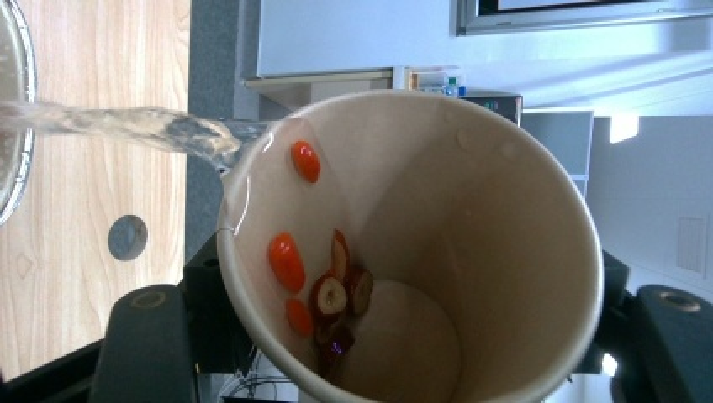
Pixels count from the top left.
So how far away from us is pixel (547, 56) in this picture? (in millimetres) 1284 millimetres
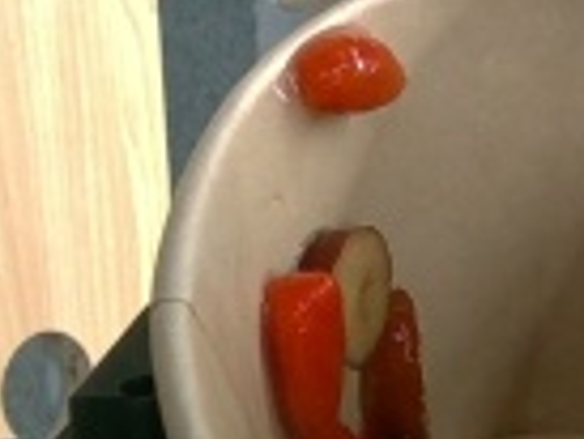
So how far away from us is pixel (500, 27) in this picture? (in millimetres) 97 millimetres
